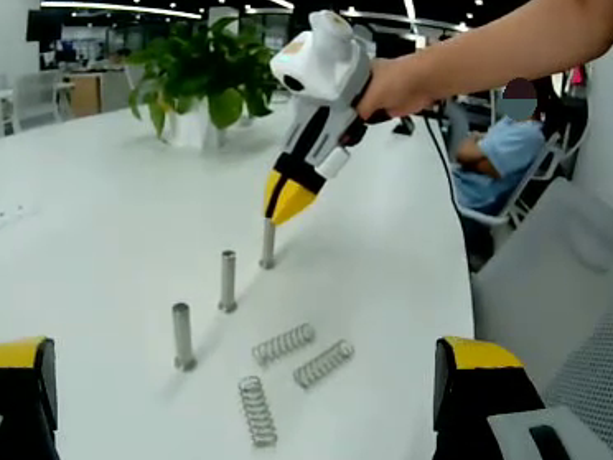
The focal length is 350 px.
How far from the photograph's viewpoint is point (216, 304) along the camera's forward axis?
0.309m

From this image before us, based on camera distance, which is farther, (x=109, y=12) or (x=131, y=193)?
(x=109, y=12)

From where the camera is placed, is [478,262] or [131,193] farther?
[478,262]

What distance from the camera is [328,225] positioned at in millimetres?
488

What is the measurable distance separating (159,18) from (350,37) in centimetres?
647.4

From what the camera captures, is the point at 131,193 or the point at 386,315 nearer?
the point at 386,315

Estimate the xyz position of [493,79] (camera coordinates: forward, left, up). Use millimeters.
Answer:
(274, -183, 131)

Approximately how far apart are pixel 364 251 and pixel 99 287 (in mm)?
305

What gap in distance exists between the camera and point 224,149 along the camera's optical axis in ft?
2.534

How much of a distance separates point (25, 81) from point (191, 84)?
2.692 m

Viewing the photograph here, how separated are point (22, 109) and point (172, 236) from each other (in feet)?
9.518

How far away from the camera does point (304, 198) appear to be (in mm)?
330

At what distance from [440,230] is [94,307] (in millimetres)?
469

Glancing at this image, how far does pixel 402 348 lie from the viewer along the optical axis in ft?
0.943

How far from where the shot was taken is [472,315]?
0.335 meters

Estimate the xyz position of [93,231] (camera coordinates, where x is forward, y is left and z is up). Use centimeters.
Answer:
(38.0, 26.5, -0.7)

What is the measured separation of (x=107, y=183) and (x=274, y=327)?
0.412 m

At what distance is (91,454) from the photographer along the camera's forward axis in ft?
0.497

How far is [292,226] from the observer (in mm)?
469

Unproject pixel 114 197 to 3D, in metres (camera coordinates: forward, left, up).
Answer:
(0.478, 0.293, 0.047)

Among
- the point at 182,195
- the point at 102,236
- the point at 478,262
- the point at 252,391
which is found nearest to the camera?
the point at 252,391

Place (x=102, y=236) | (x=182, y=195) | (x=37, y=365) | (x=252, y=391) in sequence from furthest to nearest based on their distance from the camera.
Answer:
(x=182, y=195) → (x=102, y=236) → (x=252, y=391) → (x=37, y=365)

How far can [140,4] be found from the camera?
478.5 centimetres
